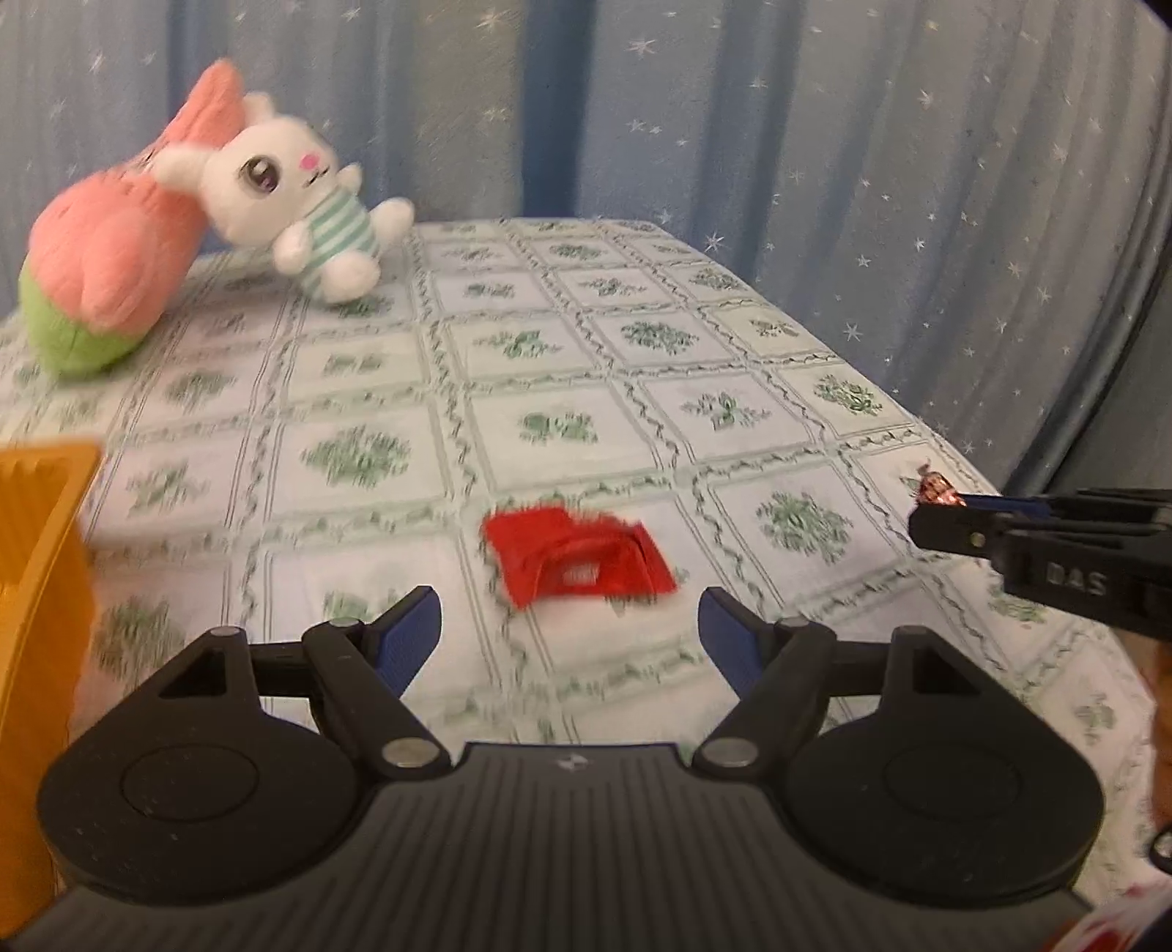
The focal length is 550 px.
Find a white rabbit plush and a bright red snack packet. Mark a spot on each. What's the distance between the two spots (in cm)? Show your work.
White rabbit plush: pixel (308, 220), depth ≈ 31.2 cm
Bright red snack packet: pixel (576, 559), depth ≈ 19.9 cm
Difference across the image ≈ 26.8 cm
Depth difference = 31.2 − 19.9 = 11.3 cm
Distance = √(difference across the image² + depth difference²) = √(26.8² + 11.3²) = 29.1 cm
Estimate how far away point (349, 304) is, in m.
0.358
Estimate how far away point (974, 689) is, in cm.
6.2
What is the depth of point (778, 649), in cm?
9.5
